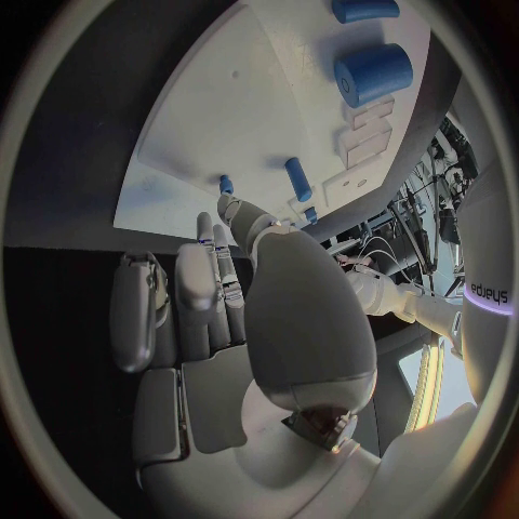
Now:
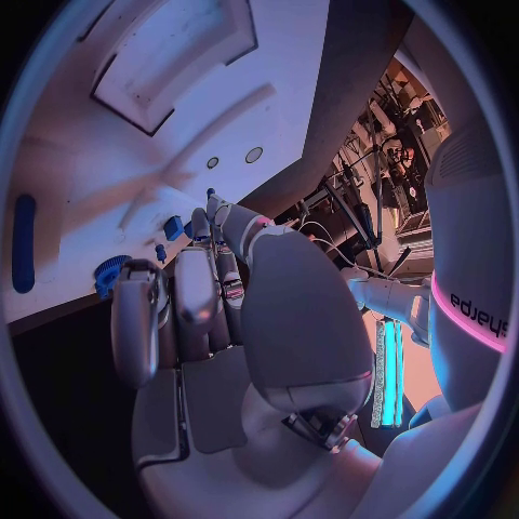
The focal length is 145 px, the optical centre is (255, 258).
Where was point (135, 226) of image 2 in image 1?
[297, 204]
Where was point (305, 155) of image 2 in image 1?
[383, 184]
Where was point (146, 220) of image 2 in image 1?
[303, 203]
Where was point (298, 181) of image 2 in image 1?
[374, 202]
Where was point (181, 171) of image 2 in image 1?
[333, 183]
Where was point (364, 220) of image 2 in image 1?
[423, 245]
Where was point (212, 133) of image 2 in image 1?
[353, 170]
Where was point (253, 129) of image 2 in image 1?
[366, 170]
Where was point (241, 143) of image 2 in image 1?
[359, 176]
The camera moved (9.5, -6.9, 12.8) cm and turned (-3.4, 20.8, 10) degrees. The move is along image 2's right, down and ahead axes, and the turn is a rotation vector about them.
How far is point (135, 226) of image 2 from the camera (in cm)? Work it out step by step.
In image 1: (297, 204)
Lens distortion: too large to triangulate
Depth by eye ≈ 12.1 cm
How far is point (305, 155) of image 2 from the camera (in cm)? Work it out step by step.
In image 1: (383, 184)
Lens distortion: too large to triangulate
Depth by eye ≈ 24.0 cm
